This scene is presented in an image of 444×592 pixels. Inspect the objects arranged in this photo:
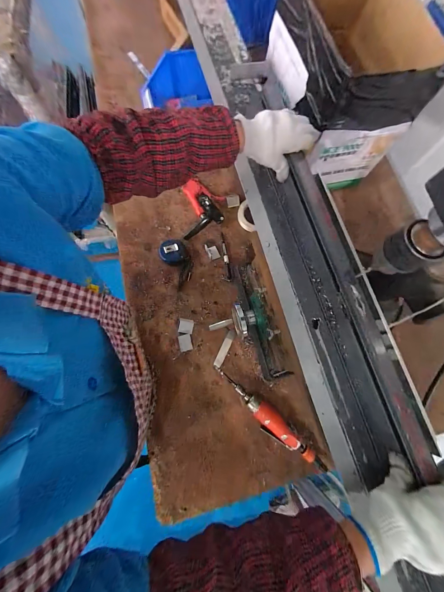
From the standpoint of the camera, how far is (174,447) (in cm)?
53.1

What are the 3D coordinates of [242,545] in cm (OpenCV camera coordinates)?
(2.3, 27.7, 26.0)

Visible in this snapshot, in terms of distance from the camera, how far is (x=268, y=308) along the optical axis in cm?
52.3

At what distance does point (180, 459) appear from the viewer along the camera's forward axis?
52.1cm

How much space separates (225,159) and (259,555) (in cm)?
53.3

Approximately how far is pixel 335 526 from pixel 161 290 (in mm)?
539

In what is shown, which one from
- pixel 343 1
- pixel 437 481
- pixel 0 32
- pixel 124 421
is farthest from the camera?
pixel 343 1

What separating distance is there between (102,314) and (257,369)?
0.41m

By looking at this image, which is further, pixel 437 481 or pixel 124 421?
pixel 437 481

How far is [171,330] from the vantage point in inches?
23.17

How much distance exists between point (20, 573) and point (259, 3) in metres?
1.24

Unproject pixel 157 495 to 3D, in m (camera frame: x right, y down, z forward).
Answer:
(-0.138, 0.429, 0.502)

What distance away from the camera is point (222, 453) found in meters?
0.53

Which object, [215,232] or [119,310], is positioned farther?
[215,232]

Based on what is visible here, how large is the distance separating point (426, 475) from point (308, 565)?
0.20m

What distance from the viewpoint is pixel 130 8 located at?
2.894 ft

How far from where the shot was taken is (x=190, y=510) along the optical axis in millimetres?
495

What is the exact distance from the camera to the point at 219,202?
2.287 feet

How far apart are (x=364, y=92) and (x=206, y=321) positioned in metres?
0.58

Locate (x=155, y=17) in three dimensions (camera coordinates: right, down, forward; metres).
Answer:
(-0.238, -1.002, 0.841)

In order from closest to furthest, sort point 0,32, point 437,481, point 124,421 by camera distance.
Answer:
point 124,421 < point 437,481 < point 0,32

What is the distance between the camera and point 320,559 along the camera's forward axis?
26.4 cm

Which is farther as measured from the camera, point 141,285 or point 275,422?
point 141,285
